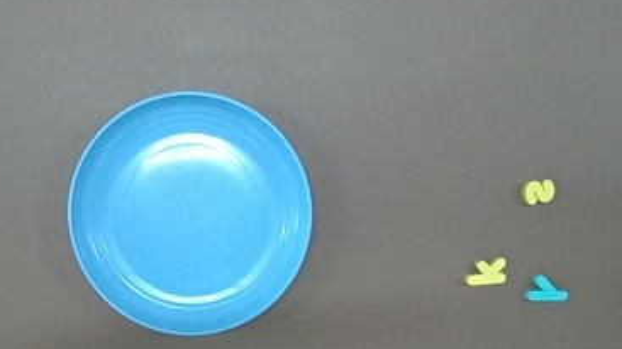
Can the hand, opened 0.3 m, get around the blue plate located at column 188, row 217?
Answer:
yes
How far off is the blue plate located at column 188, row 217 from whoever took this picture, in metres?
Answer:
0.549
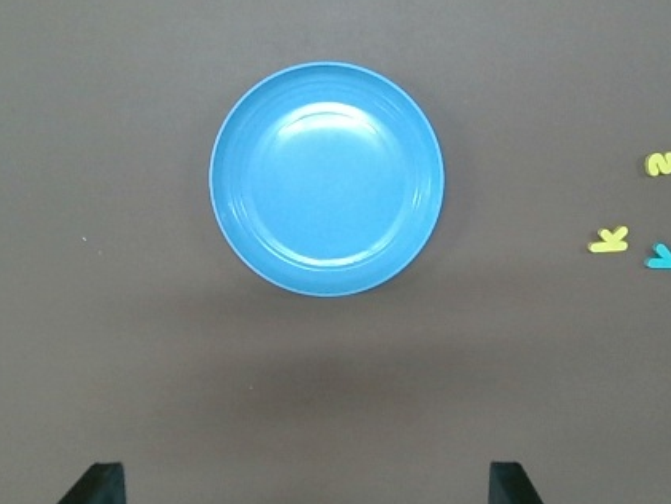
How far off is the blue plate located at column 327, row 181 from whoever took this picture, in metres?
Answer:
0.537
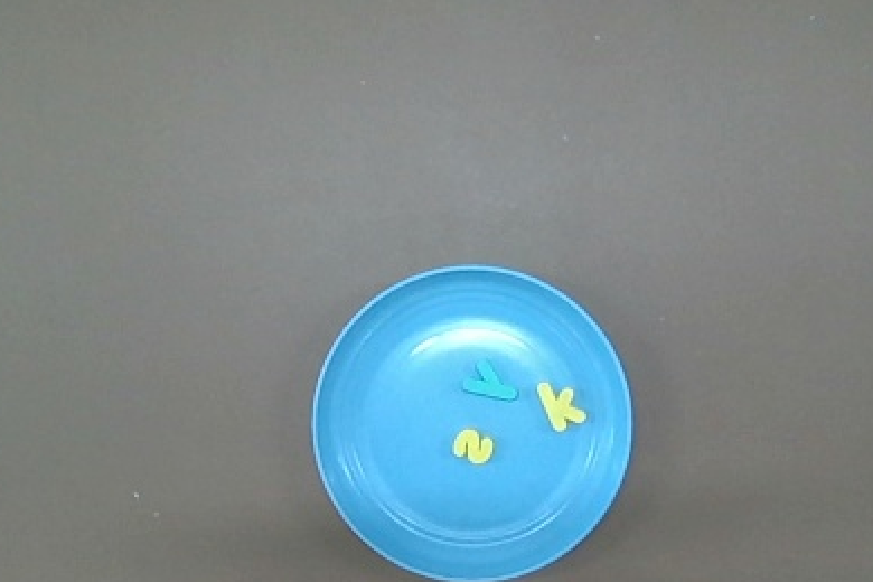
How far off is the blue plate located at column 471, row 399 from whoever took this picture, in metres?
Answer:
0.551
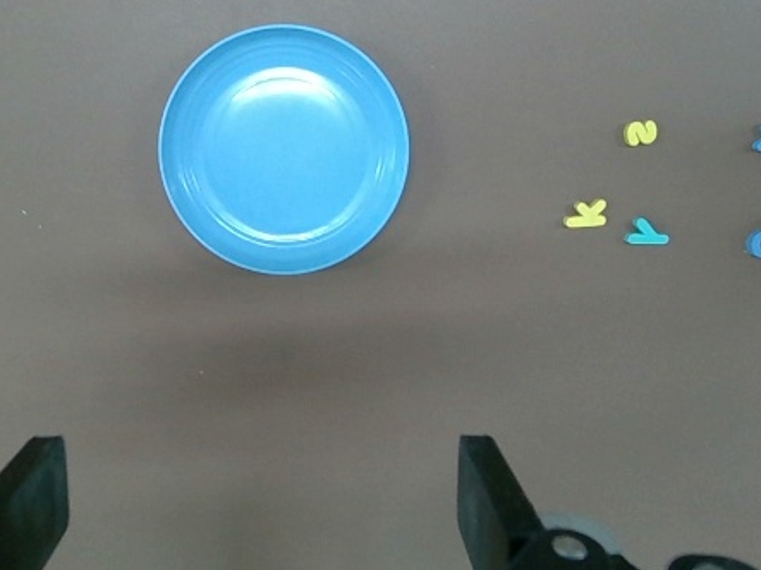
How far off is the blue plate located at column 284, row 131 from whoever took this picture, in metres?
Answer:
0.539
